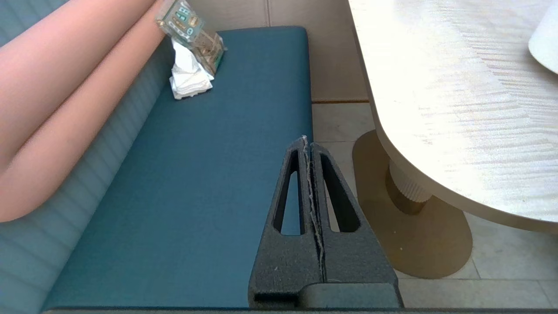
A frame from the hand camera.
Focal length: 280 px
depth of the spot at (48, 300)
Roughly is fine. Write numbers in words.
fifty centimetres
depth of the spot at (154, 159)
Roughly is fine. Write numbers in words.
seventy-two centimetres
depth of the spot at (388, 44)
Roughly is fine. Write numbers in words.
fifty-one centimetres
depth of the spot at (429, 42)
Roughly is fine. Write numbers in words.
fifty-one centimetres
depth of the spot at (469, 237)
Roughly is fine. Write numbers in words.
one hundred one centimetres
depth of the spot at (269, 190)
Roughly is fine. Write numbers in words.
sixty-four centimetres
Where along the depth axis is the spot at (144, 51), counting from the camera? Roughly is fine. Write numbers in words.
seventy-eight centimetres
Estimate how far the spot at (154, 159) lies from the spot at (388, 44) in the physical scene. Roughly is fine. Write numbers in words.
fifty-nine centimetres
